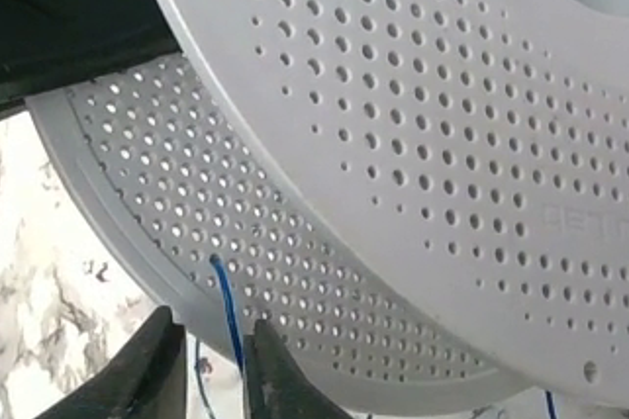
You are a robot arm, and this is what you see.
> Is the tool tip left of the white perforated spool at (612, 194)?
yes
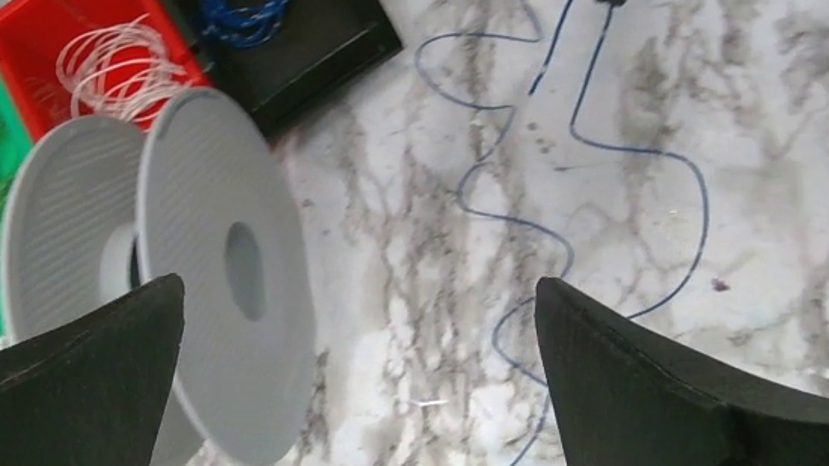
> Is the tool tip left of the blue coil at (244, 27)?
no
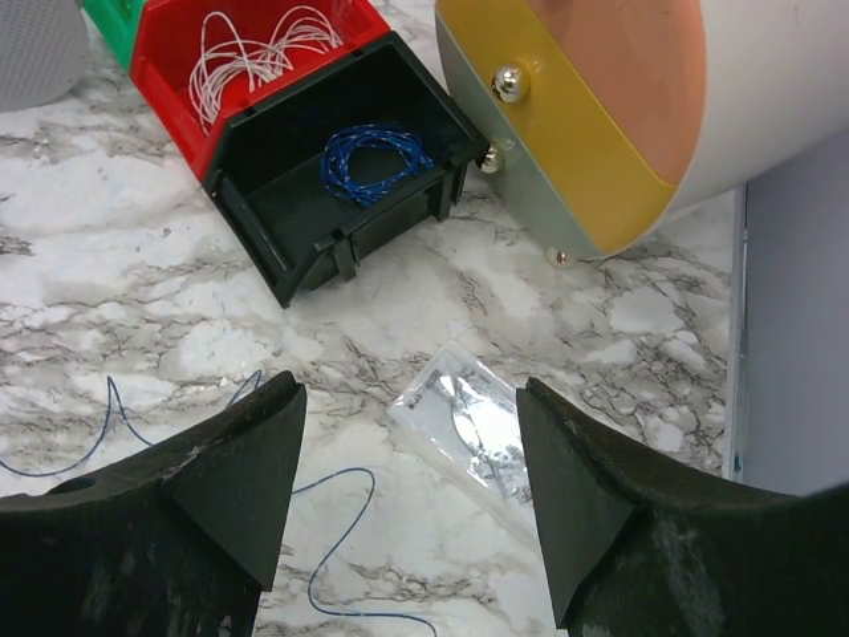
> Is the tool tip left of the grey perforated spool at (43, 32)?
no
